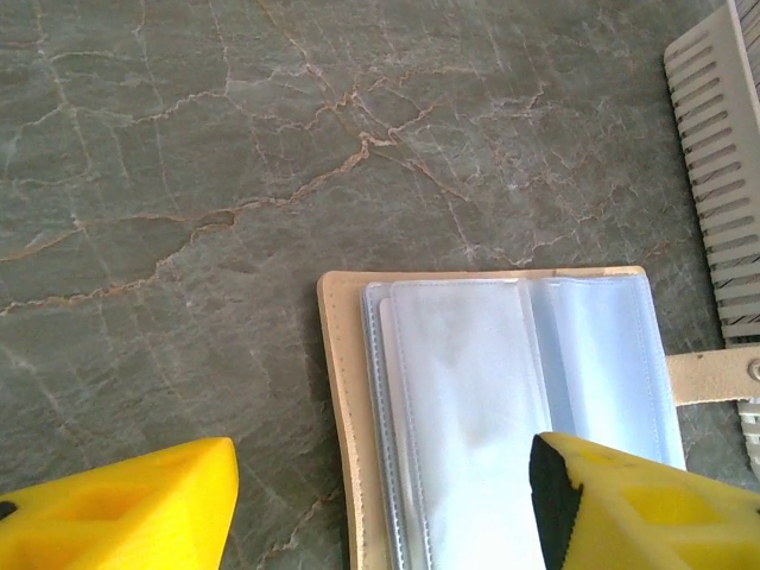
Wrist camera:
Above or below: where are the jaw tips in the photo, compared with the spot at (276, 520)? above
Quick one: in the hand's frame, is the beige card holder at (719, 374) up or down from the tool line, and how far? down by 5.4cm
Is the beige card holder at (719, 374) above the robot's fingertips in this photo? yes
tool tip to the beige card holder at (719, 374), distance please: approx. 19.0cm
